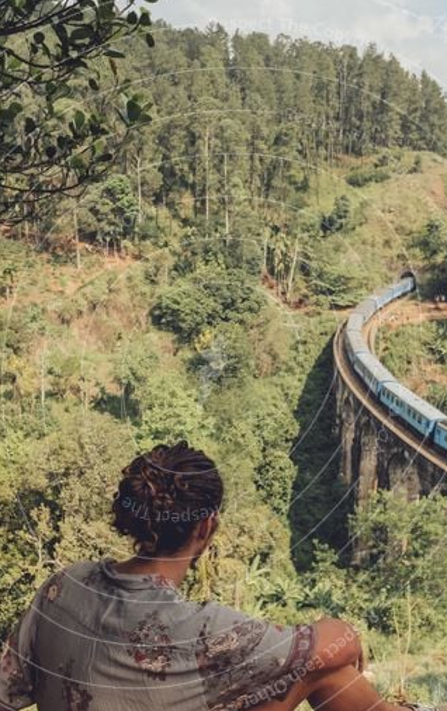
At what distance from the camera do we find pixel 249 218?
11.1 meters

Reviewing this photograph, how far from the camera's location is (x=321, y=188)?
42.3 feet

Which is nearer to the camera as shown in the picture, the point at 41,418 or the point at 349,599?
the point at 41,418

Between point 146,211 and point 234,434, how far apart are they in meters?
3.64

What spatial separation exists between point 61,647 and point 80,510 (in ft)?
24.9

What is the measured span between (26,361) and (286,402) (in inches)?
143

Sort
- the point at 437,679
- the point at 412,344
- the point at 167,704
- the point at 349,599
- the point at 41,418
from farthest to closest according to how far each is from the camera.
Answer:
1. the point at 412,344
2. the point at 349,599
3. the point at 41,418
4. the point at 437,679
5. the point at 167,704

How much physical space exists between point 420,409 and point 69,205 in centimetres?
1050

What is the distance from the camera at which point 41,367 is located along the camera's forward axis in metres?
9.21

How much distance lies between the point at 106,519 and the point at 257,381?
8.15 ft

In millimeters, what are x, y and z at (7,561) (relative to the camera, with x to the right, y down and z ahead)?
(-3262, 3110, 11411)

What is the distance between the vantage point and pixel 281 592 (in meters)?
12.0

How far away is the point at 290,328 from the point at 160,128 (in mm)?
3392

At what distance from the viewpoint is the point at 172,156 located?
33.1 feet

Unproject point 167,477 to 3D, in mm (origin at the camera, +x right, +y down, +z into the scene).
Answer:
(-130, 284, 1780)

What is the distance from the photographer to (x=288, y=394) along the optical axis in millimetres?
11395

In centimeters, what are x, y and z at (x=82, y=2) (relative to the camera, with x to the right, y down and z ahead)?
(-44, -108, 245)

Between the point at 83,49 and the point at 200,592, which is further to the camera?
the point at 200,592

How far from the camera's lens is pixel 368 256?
16319 mm

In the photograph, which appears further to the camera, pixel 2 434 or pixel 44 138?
pixel 2 434

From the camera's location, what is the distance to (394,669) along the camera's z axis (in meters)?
9.42

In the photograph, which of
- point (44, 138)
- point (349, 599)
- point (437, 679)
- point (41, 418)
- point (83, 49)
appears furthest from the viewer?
point (349, 599)

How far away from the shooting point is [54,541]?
1041 centimetres
